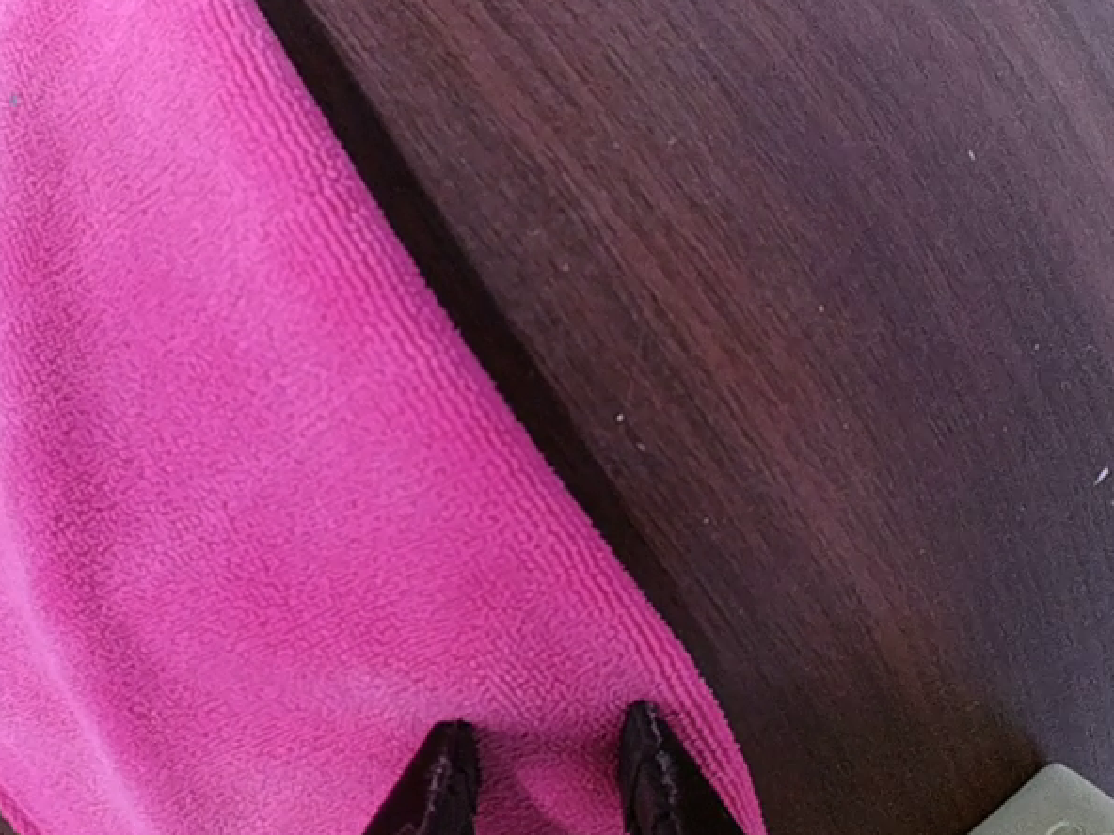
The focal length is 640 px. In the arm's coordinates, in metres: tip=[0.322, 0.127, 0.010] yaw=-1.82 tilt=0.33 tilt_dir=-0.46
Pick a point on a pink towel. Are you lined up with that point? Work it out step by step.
Pink towel: at (254, 535)
Where the gripper would land: (552, 749)
Gap right in the picture: about -0.042 m
Gap up in the picture: about 0.038 m
Picture right, in the arm's axes = (cos(yaw), sin(yaw)) = (cos(-1.82), sin(-1.82)) = (-0.247, -0.969)
Picture up, in the arm's axes = (-sin(yaw), cos(yaw)) = (0.969, -0.247)
Move = gap right * picture right + gap up * picture up = -0.042 * (-0.247, -0.969) + 0.038 * (0.969, -0.247) = (0.047, 0.031) m
New position = tip + move = (0.322, 0.127) + (0.047, 0.031) = (0.369, 0.158) m
Distance to move = sqrt(0.047^2 + 0.031^2) = 0.056 m
Lined up (within 0.02 m)? 0.056 >= 0.02, so no
